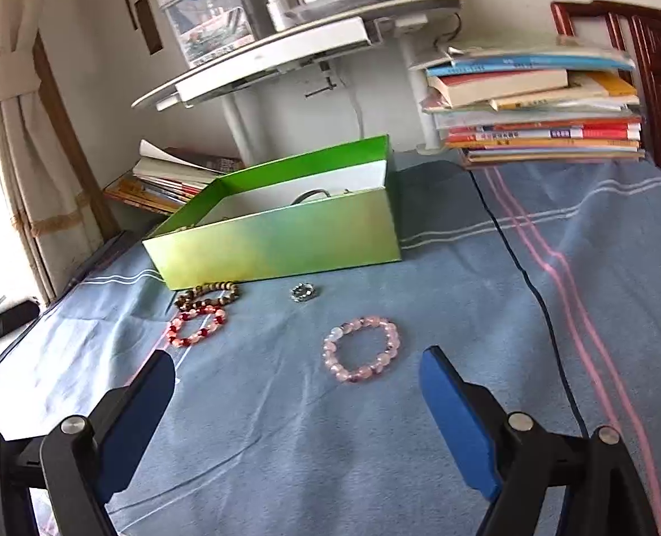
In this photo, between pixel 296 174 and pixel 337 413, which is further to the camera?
pixel 296 174

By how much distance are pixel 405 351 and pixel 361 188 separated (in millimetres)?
293

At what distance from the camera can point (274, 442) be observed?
0.621 feet

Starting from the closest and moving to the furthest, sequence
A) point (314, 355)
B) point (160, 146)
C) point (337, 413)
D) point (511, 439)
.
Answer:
point (511, 439)
point (337, 413)
point (314, 355)
point (160, 146)

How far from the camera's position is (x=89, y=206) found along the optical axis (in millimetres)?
559

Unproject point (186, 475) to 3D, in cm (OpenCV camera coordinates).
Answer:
(-8.7, 13.2, 17.6)

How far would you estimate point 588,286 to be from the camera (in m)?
0.21

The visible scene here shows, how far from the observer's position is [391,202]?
0.984ft

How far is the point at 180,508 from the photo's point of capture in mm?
155

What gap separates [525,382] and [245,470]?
6.69 inches

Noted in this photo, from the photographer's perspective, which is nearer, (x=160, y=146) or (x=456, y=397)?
(x=456, y=397)

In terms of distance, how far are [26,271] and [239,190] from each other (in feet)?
1.44

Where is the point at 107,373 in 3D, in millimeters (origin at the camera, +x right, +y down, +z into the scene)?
(-217, 107, 280)

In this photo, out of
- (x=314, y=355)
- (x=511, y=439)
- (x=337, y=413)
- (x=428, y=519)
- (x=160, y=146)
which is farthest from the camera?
(x=160, y=146)

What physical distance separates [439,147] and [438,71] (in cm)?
22.0

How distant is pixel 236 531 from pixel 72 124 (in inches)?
29.72

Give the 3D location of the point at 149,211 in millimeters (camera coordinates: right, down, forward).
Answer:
(-401, -126, 695)

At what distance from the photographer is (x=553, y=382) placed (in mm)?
164

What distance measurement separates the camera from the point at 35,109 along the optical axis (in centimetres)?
40.4

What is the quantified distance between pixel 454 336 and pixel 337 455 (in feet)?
0.36

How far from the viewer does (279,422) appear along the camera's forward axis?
0.20 meters

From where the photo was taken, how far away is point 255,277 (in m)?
0.36

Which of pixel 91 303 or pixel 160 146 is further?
pixel 160 146
